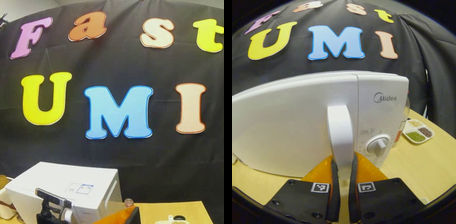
Q: The microwave at (73, 193) — depth?
A: 49.1 cm
Q: Need to know the nearer one: point (207, 146) or point (59, 196).
A: point (59, 196)
Q: Range to point (61, 137)?
A: 87.3 cm
Q: How far from point (211, 195) is point (59, 196)?
A: 78.7 cm
Q: Which of point (76, 195) or point (121, 107) is the shorter distance from the camera?
A: point (76, 195)
Q: Point (211, 195) — depth?
A: 72.0 cm
Q: Judging from the image, how far is the microwave at (73, 193) from point (76, 195)?
A: 1.8 cm
Q: Need depth of point (120, 150) from the camera.
A: 82.2 cm
